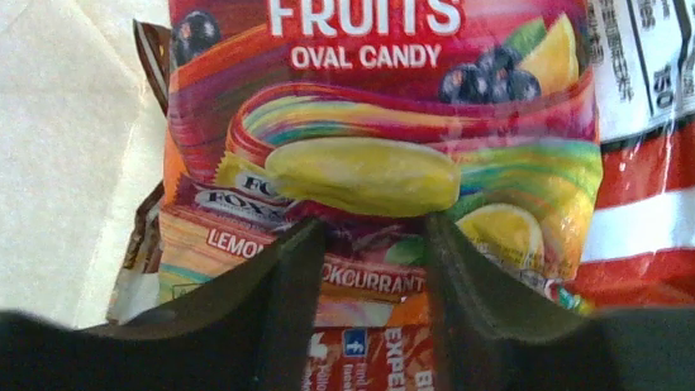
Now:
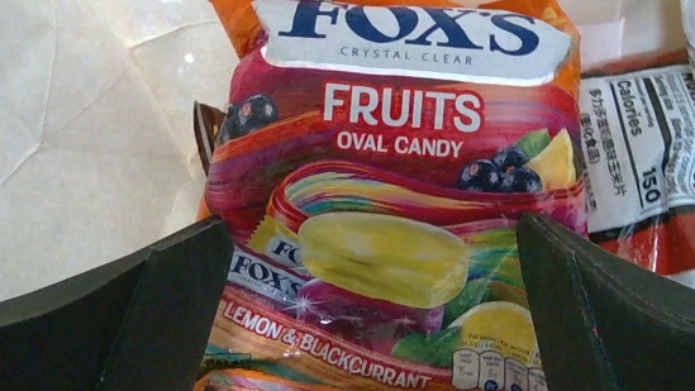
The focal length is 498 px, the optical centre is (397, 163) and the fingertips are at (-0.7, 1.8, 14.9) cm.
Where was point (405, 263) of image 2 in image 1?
[389, 186]
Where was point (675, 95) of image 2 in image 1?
out of view
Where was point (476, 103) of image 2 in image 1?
out of view
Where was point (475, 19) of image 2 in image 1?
out of view
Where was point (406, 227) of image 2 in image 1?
[386, 149]
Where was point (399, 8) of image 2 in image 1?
out of view
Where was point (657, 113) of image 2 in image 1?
out of view
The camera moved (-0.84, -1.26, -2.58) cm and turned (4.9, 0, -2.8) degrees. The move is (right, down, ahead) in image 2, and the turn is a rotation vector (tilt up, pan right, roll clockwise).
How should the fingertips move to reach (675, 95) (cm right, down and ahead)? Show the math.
Same point in image 1: out of view, so can't triangulate
Depth ≈ 16.2 cm
Right of the camera ≈ 9.2 cm
Down from the camera ≈ -2.2 cm
Offset = (right, down, depth) - fingertips = (9.2, -2.2, 16.2) - (-0.7, 1.8, 14.9) = (9.9, -4.0, 1.3) cm
Is that point where the fingertips would close? no
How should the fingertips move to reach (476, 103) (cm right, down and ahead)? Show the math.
Same point in image 1: out of view, so can't triangulate
Depth ≈ 14.8 cm
Right of the camera = (x - centre x) · depth / focal length = (476 - 397) · 14.8 / 498 = 2.3 cm
Down from the camera = (y - centre y) · depth / focal length = (103 - 163) · 14.8 / 498 = -1.8 cm
Offset = (right, down, depth) - fingertips = (2.3, -1.8, 14.8) - (-0.7, 1.8, 14.9) = (3.0, -3.6, -0.1) cm
Is that point where the fingertips would close? no
